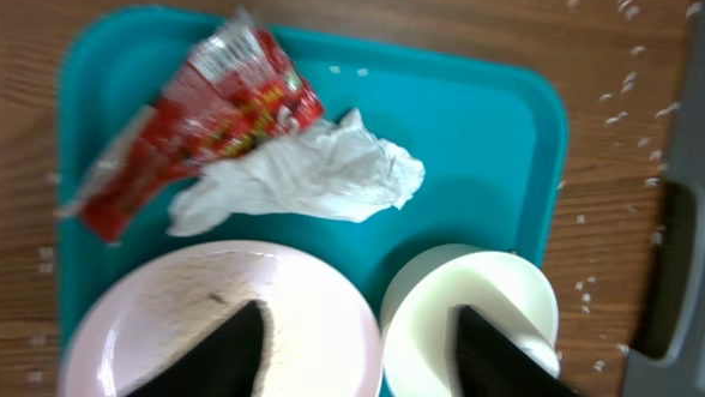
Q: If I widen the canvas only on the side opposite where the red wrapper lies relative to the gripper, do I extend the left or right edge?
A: Right
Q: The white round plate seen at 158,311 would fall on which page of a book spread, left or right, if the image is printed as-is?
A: Left
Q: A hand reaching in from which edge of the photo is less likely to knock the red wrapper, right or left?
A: Right
